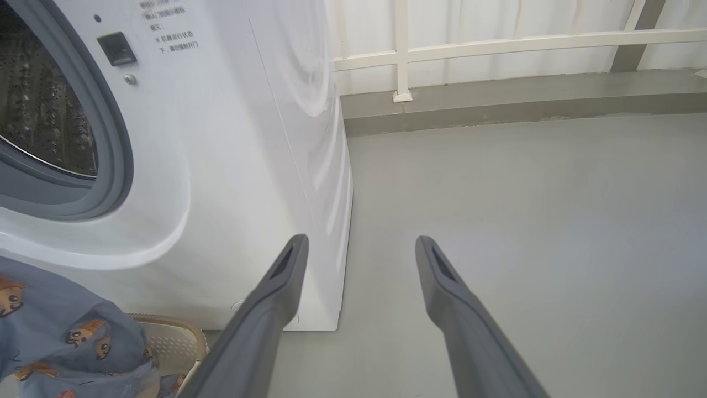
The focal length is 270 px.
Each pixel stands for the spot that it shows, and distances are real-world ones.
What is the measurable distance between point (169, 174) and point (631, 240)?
790 mm

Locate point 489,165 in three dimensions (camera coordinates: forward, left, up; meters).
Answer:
(0.787, -0.400, 0.098)

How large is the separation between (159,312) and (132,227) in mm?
195

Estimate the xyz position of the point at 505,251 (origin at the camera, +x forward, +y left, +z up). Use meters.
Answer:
(0.549, -0.312, -0.107)

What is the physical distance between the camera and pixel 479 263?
1.763 ft

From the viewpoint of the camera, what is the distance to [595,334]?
0.405 m

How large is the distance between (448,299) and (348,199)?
1.886ft

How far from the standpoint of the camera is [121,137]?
250mm

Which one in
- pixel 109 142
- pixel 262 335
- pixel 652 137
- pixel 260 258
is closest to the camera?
pixel 262 335

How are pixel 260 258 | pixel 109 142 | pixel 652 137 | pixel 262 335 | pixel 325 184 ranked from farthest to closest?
pixel 652 137 > pixel 325 184 > pixel 260 258 > pixel 109 142 > pixel 262 335

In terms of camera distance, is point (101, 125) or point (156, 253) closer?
point (101, 125)

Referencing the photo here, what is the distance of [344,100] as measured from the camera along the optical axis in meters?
1.088

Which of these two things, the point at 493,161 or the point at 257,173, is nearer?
the point at 257,173

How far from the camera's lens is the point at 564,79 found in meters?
1.023

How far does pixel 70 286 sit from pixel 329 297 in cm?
30.3

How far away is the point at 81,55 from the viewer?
20.0cm

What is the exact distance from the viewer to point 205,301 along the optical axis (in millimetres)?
410

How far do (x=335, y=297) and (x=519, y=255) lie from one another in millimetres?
373

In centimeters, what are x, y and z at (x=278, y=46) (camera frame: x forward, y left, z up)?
(25.8, 6.8, 14.5)

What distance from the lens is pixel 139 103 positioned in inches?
8.83

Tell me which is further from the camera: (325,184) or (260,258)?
(325,184)

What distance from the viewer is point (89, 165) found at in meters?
0.309

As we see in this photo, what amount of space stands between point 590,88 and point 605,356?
96.9 cm
